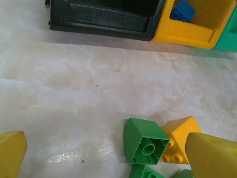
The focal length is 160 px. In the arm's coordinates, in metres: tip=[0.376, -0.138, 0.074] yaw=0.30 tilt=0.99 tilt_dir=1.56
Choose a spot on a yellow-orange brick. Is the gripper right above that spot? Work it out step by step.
Yellow-orange brick: pixel (180, 139)
Spot straight below the gripper: (77, 147)
Offset right in the image: about 0.091 m
Offset up in the image: about 0.009 m
Image right, in the arm's axes = (cos(yaw), sin(yaw)) = (cos(0.30), sin(0.30)) = (0.955, 0.296)
Image up, in the arm's axes = (-sin(yaw), cos(yaw)) = (-0.296, 0.955)
Move = offset right * image right + offset up * image up = 0.091 * (0.955, 0.296) + 0.009 * (-0.296, 0.955) = (0.084, 0.036) m
Target = tip + move = (0.376, -0.138) + (0.084, 0.036) = (0.460, -0.102) m
Length of the move = sqrt(0.084^2 + 0.036^2) = 0.091 m
Lined up (within 0.02 m)? 0.091 >= 0.02, so no
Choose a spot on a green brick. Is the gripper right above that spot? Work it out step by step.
Green brick: pixel (144, 141)
Spot straight below the gripper: (77, 147)
Offset right in the image: about 0.057 m
Offset up in the image: about 0.005 m
Image right, in the arm's axes = (cos(yaw), sin(yaw)) = (cos(0.30), sin(0.30)) = (0.955, 0.296)
Image up, in the arm's axes = (-sin(yaw), cos(yaw)) = (-0.296, 0.955)
Move = offset right * image right + offset up * image up = 0.057 * (0.955, 0.296) + 0.005 * (-0.296, 0.955) = (0.053, 0.022) m
Target = tip + move = (0.376, -0.138) + (0.053, 0.022) = (0.429, -0.116) m
Length of the move = sqrt(0.053^2 + 0.022^2) = 0.057 m
Lined up (within 0.02 m)? 0.057 >= 0.02, so no
